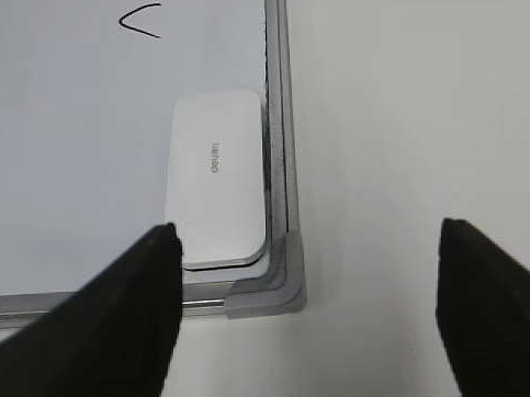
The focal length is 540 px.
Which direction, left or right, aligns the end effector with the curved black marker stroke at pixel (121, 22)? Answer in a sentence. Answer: To reach the curved black marker stroke at pixel (121, 22), the hand has to go left.
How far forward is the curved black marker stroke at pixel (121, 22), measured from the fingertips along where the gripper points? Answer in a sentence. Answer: The forward offset of the curved black marker stroke at pixel (121, 22) from the gripper's fingertips along the tool axis is 37.8 centimeters.
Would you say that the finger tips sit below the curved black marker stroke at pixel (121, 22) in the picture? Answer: Yes.
